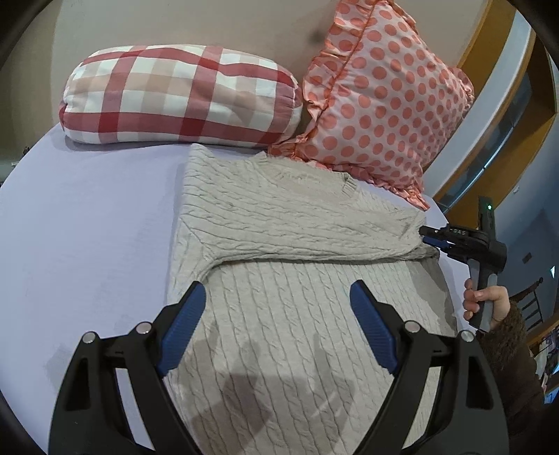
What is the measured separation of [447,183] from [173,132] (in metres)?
1.017

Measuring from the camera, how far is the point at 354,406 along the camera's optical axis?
145 mm

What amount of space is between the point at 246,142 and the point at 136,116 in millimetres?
185

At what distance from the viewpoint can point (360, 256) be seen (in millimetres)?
266

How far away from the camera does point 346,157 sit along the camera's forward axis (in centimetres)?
40.3

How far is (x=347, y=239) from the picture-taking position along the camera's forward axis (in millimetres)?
271

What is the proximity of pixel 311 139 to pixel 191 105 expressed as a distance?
225 mm

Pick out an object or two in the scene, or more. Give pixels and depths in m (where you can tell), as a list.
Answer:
- pink polka-dot pillow (380, 104): 0.331 m
- red-and-white checked bolster (182, 94): 0.235 m
- cream cable-knit sweater (279, 245)
- lilac bed sheet (87, 228)

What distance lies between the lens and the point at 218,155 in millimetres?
311

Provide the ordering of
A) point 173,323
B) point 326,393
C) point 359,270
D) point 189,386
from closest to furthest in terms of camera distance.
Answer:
1. point 173,323
2. point 189,386
3. point 326,393
4. point 359,270

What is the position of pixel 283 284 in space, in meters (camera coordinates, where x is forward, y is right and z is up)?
(0.213, 0.005, -0.056)

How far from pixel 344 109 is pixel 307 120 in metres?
0.072

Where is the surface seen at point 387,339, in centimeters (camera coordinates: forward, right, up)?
(6.8, 4.3, -4.3)

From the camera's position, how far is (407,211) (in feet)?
1.417

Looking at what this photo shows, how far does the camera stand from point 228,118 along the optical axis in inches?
11.11

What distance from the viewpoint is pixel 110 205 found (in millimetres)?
183

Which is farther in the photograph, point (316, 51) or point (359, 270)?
point (316, 51)

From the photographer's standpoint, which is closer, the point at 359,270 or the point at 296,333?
the point at 296,333
